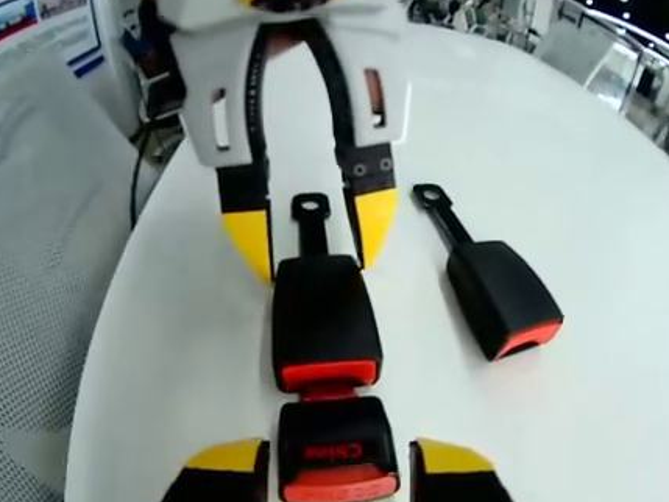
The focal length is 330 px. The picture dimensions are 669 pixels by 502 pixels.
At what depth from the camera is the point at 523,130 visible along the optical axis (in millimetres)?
406

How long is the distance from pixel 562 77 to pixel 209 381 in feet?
4.767

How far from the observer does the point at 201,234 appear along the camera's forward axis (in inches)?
9.08

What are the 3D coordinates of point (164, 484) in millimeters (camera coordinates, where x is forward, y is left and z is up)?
(114, 83, -110)

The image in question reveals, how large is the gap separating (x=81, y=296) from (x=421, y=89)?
0.519 metres

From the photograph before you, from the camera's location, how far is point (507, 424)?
14.0 centimetres

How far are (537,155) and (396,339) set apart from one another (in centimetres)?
33.6

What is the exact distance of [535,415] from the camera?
143mm

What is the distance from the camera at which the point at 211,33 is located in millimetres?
102

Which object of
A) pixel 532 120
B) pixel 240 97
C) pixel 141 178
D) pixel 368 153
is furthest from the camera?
pixel 532 120

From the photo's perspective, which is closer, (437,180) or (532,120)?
(437,180)

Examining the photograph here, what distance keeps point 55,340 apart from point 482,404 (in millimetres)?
274

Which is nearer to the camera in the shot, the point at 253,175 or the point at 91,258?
the point at 253,175

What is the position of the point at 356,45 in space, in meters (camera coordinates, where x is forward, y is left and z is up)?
(0.115, -0.009, 0.084)

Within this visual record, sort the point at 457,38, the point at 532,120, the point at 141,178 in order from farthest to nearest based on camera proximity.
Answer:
the point at 457,38
the point at 532,120
the point at 141,178

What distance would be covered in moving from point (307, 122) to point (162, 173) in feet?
0.556

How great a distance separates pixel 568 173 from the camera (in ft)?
1.092

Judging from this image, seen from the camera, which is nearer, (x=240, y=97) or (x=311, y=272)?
(x=240, y=97)

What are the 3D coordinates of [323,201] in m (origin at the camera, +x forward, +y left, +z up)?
(0.247, 0.008, 0.037)

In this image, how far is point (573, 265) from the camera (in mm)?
223

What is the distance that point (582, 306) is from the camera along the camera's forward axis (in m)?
0.195

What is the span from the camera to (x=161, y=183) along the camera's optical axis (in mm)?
281

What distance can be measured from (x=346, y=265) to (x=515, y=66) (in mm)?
1050
